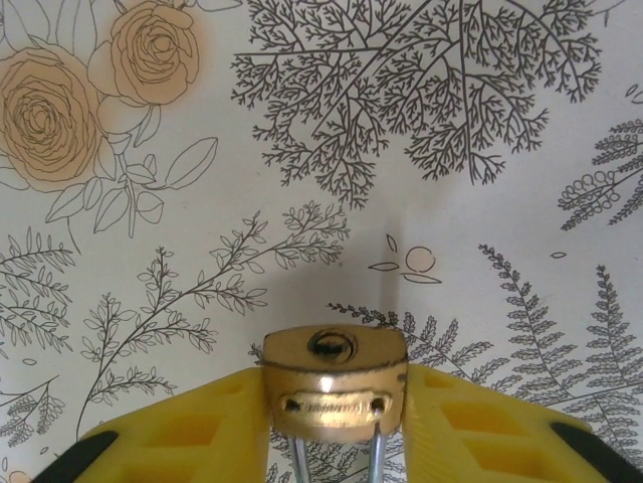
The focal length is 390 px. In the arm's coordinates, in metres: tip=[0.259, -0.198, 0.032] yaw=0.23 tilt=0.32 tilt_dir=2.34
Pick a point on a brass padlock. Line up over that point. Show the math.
Brass padlock: pixel (335, 367)
Where the gripper would land: (332, 385)
Gap right in the picture ~ 0.004 m
Gap up in the picture ~ 0.012 m
Picture right, in the arm's axes = (cos(yaw), sin(yaw)) = (cos(0.23), sin(0.23)) = (0.974, 0.228)
Picture up, in the arm's axes = (-sin(yaw), cos(yaw)) = (-0.228, 0.974)
Move = gap right * picture right + gap up * picture up = 0.004 * (0.974, 0.228) + 0.012 * (-0.228, 0.974) = (0.001, 0.013) m
New position = tip + move = (0.259, -0.198) + (0.001, 0.013) = (0.260, -0.185) m
Length of the move = sqrt(0.001**2 + 0.013**2) = 0.013 m
Lined up already (within 0.02 m)? 0.013 < 0.02, so yes
